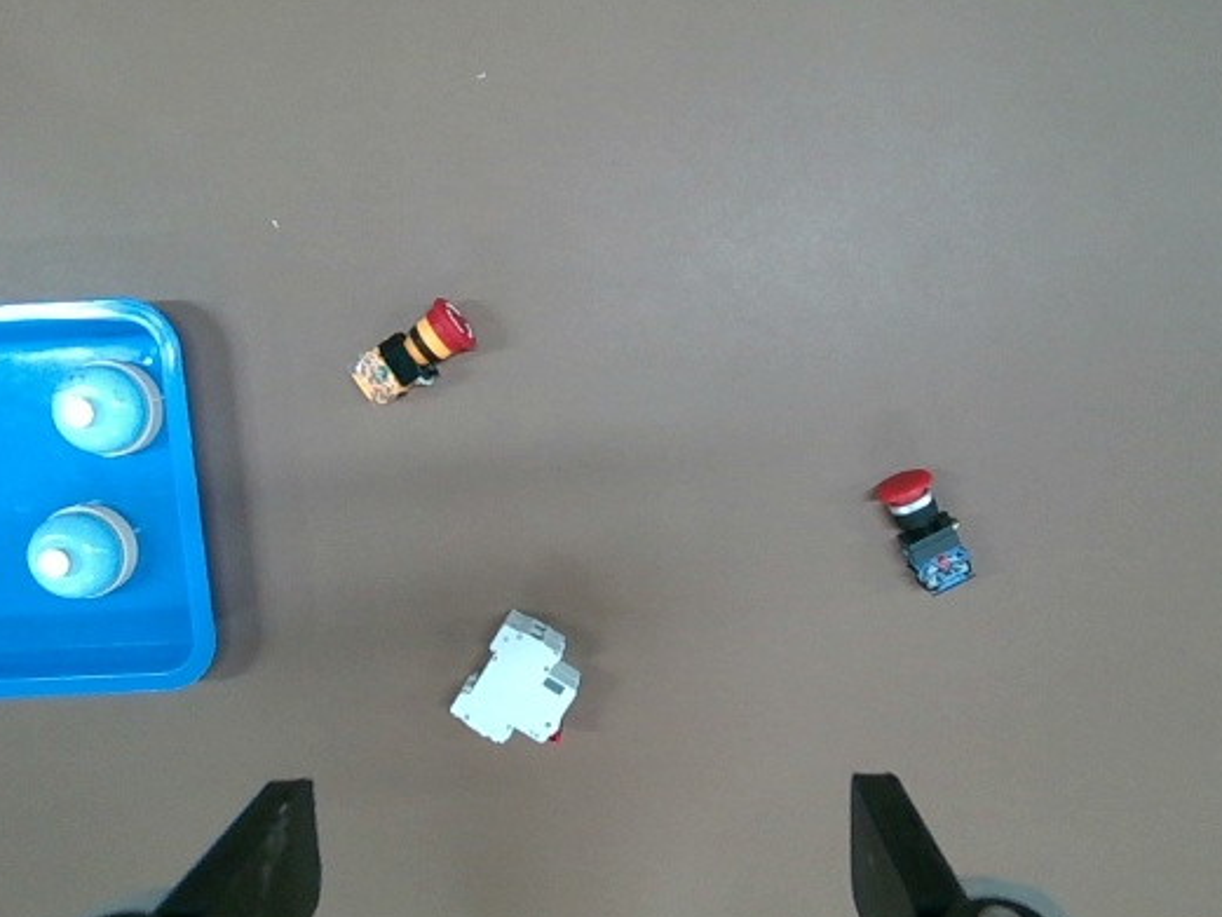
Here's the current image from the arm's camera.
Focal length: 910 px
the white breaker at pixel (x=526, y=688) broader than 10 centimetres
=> No.
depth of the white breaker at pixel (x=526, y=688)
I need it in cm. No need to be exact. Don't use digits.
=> Sixty centimetres.
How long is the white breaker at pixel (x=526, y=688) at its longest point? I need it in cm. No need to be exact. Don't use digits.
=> Eight centimetres.
